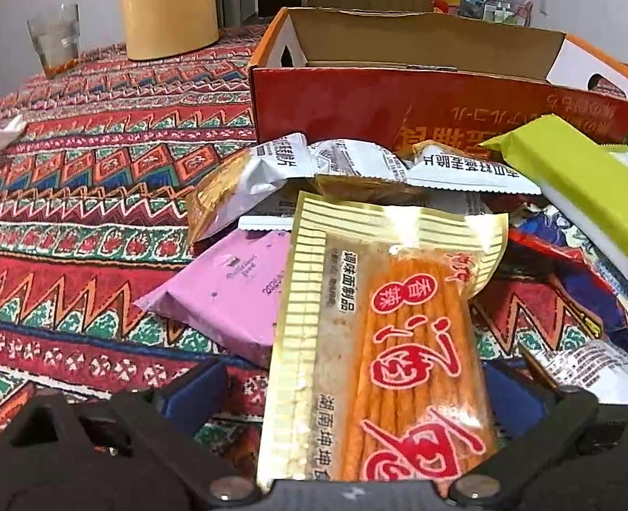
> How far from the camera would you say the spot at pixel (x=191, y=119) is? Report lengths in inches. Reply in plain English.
Relative to the camera, the spot at pixel (x=191, y=119) sits at a depth of 13.3 inches.
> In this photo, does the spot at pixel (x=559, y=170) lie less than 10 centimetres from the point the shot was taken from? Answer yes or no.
No.
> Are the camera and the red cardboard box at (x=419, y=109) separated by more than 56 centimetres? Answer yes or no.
No.
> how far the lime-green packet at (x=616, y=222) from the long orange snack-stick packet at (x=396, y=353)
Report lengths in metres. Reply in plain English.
The lime-green packet at (x=616, y=222) and the long orange snack-stick packet at (x=396, y=353) are 0.107 metres apart.
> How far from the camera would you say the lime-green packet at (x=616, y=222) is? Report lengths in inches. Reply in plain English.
From the lens, the lime-green packet at (x=616, y=222) is about 5.5 inches away.
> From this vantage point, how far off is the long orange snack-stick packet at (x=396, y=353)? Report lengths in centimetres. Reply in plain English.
The range from the camera to the long orange snack-stick packet at (x=396, y=353) is 13.5 centimetres.
